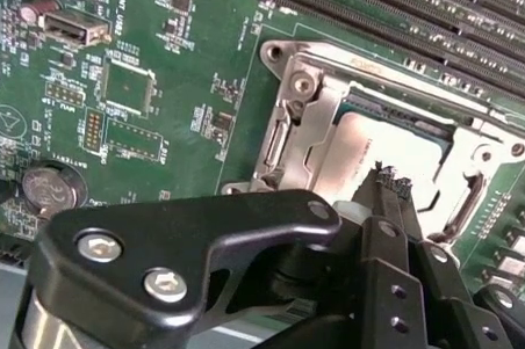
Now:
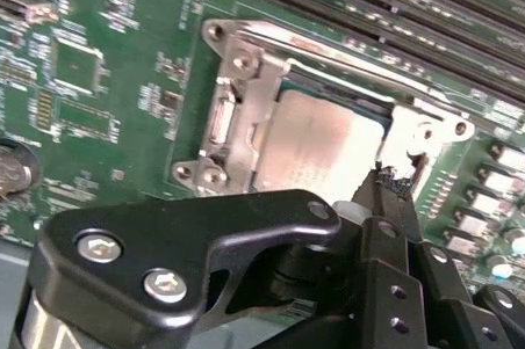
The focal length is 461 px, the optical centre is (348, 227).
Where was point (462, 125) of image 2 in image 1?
[520, 146]
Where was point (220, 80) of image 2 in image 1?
[277, 102]
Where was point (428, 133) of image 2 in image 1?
[485, 155]
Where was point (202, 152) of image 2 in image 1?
[255, 174]
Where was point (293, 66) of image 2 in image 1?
[353, 88]
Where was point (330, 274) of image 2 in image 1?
moved
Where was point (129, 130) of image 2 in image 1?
[178, 151]
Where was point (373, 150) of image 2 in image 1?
[430, 172]
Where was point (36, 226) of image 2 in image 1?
hidden
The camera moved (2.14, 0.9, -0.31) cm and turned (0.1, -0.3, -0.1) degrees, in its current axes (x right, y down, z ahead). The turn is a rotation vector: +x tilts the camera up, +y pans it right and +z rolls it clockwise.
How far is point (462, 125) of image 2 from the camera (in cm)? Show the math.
Same point in image 1: (520, 146)
Lens distortion: small
Without the rotation = (520, 146) rotated by (-0.1, 0.3, 0.1) degrees = (523, 147)
Shift in x = 523 - 462 = 61 px
Pixels from centre = 523 - 348 = 175 px
Depth = (focal length * move right - pixels from centre * move ahead) / shift = (461 * 2.14 - 175 * (-0.31)) / 61 = (986.54 - (-54.25)) / 61 = 1040.79 / 61 = 17.1 cm
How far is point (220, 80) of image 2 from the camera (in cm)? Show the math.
Same point in image 1: (277, 102)
Lens distortion: small
Without the rotation = (277, 102) rotated by (-0.1, 0.3, 0.1) degrees = (280, 103)
Shift in x = 280 - 220 = 60 px
Pixels from centre = 280 - 348 = -68 px
Depth = (focal length * move right - pixels from centre * move ahead) / shift = (461 * 2.14 - (-68) * (-0.31)) / 60 = (986.54 - 21.08) / 60 = 965.46 / 60 = 16.1 cm
